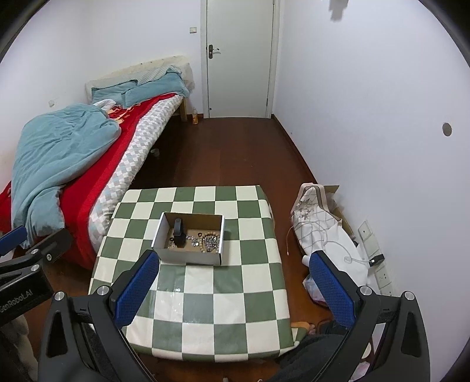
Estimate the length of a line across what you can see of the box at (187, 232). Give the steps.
Real size ≈ 14.3 cm
Endpoints: (186, 264), (189, 213)
Size in the image = √((189 - 186)² + (264 - 213)²) = 51 px
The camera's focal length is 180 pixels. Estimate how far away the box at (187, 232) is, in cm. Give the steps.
Depth = focal length × real size / size in the image = 180 × 14.3 / 51 = 50.5 cm
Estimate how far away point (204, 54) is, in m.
1.641
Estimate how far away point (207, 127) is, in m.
2.113
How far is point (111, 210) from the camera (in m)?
0.611
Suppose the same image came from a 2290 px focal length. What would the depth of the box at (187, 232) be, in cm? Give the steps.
Depth = focal length × real size / size in the image = 2290 × 14.3 / 51 = 642.1 cm
